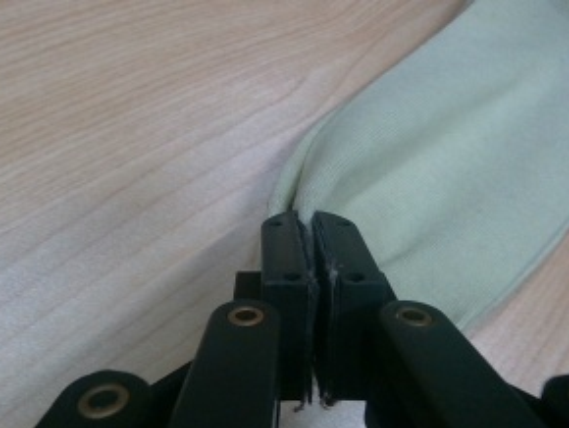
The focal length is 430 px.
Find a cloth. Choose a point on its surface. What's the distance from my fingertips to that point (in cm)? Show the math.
Where the fingertips would meet: pixel (301, 264), depth ≈ 11.4 cm
Cloth: pixel (465, 156), depth ≈ 12.7 cm
Forward = object depth - fingertip depth = 12.7 - 11.4 = 1.3 cm
Right of the fingertips ≈ 5.1 cm
Down from the fingertips ≈ -3.1 cm
Distance = sqrt(forward^2 + right^2 + down^2) = sqrt(1.3^2 + 5.1^2 + (-3.1)^2) = 6.1 cm
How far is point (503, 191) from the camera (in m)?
0.125
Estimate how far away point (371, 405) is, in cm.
7.7
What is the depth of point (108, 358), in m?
0.102
